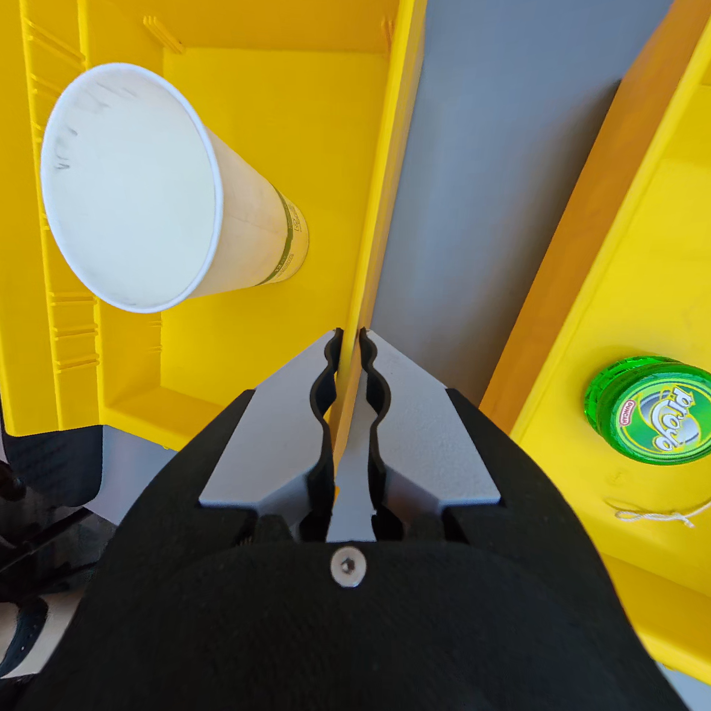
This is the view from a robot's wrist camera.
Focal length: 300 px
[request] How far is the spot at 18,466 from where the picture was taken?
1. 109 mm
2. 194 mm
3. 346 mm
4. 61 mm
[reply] 3.
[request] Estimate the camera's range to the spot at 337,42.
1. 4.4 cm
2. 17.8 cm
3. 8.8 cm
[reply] 2.
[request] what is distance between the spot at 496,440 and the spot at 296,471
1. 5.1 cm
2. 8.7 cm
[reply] 1.
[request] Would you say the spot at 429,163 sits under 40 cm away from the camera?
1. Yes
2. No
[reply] 1.
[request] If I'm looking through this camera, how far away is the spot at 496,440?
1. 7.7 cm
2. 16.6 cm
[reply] 1.
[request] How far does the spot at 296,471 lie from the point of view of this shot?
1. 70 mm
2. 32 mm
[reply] 1.
